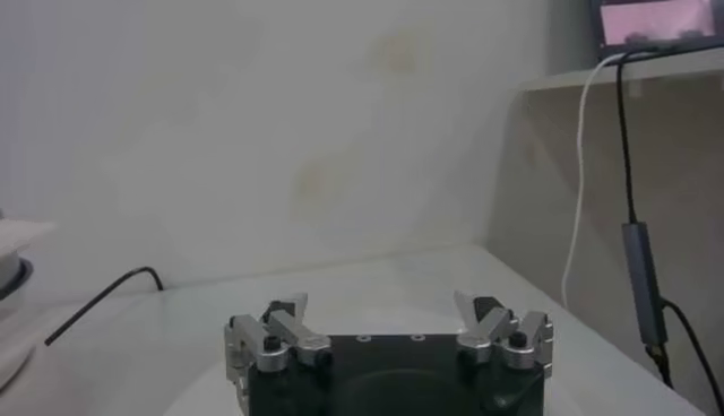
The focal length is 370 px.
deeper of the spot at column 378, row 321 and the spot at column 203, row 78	spot at column 203, row 78
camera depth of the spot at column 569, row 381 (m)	0.322
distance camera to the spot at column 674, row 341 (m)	0.752
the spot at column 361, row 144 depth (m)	0.589
